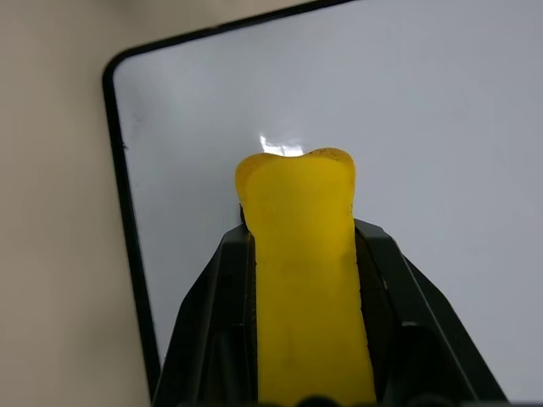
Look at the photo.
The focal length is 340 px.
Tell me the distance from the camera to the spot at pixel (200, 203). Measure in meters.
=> 0.116 m
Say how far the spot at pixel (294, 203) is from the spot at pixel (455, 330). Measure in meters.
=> 0.045 m
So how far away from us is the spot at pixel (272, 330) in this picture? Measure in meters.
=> 0.076 m
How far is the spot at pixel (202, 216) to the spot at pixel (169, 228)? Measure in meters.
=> 0.012 m
